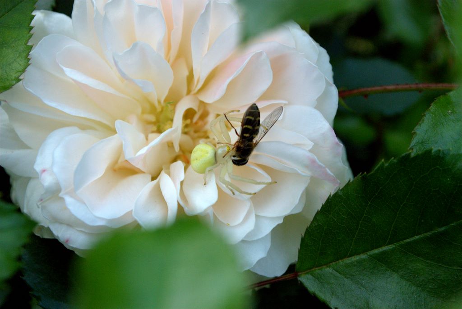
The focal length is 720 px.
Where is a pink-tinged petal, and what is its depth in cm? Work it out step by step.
Location: (63, 95)
Edge pixels: (25, 73), (112, 122)
Size in the image = √((112 − 25)² + (122 − 73)²) = 100 px
Actual size ≈ 1.6 cm
Distance from the camera = focal length × actual size ÷ size in the image = 720 × 1.6 ÷ 100 = 11.5 cm
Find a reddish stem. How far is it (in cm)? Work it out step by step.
Location: (397, 89)
Edge pixels: (339, 93), (457, 84)
Size in the image = √((457 − 339)² + (93 − 84)²) = 118 px
Actual size ≈ 2.2 cm
Distance from the camera = focal length × actual size ÷ size in the image = 720 × 2.2 ÷ 118 = 13.4 cm
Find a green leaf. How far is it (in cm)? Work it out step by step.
Location: (373, 78)
Edge pixels: (333, 68), (416, 100)
Size in the image = √((416 − 333)² + (100 − 68)²) = 89 px
Actual size ≈ 2.0 cm
Distance from the camera = focal length × actual size ÷ size in the image = 720 × 2.0 ÷ 89 = 16.2 cm
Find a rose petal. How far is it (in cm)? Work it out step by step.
Location: (97, 80)
Edge pixels: (62, 48), (138, 114)
Size in the image = √((138 − 62)² + (114 − 48)²) = 101 px
Actual size ≈ 1.6 cm
Distance from the camera = focal length × actual size ÷ size in the image = 720 × 1.6 ÷ 101 = 11.4 cm
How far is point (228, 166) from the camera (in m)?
0.120
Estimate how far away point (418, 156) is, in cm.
10.9
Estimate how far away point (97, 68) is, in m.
0.116
